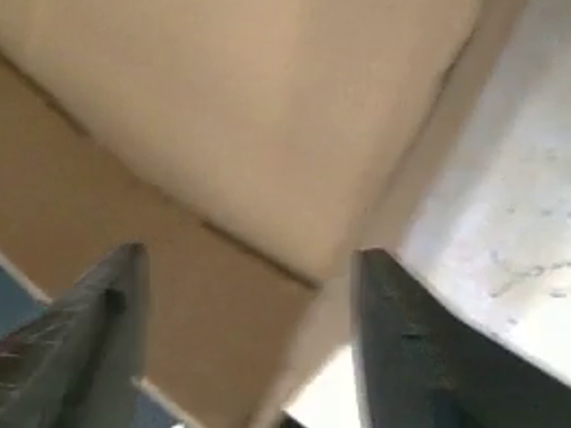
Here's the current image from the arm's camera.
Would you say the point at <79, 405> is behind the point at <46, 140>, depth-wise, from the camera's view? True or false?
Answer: False
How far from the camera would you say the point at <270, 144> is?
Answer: About 25.8cm
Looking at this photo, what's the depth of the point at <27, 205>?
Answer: About 27.3cm
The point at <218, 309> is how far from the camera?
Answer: About 25.3cm
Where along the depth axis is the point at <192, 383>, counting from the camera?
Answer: About 23.1cm
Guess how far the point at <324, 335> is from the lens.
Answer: About 24.8cm
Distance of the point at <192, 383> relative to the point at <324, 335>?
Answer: About 4.1cm
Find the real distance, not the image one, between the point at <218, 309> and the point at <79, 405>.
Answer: About 16.7cm
